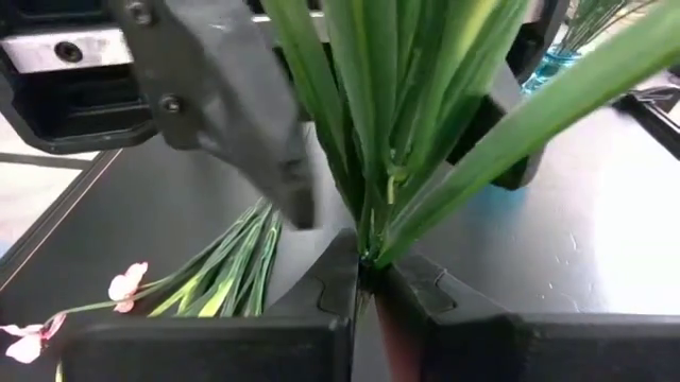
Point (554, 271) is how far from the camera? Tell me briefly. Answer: From the viewpoint of this photo, point (554, 271) is 30.7 cm away.
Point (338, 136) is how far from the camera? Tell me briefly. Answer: From the viewpoint of this photo, point (338, 136) is 8.7 cm away.
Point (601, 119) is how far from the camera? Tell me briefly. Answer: From the viewpoint of this photo, point (601, 119) is 51.5 cm away.
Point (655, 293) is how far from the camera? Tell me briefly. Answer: From the viewpoint of this photo, point (655, 293) is 29.5 cm away.
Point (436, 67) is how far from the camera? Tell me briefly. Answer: From the viewpoint of this photo, point (436, 67) is 7.7 cm away.
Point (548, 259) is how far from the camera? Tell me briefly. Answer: From the viewpoint of this photo, point (548, 259) is 31.6 cm away.
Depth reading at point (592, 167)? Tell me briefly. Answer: Seen from the camera, point (592, 167) lies at a depth of 42.6 cm.
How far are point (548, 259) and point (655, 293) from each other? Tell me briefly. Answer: Straight-line distance, point (548, 259) to point (655, 293): 8.6 cm.
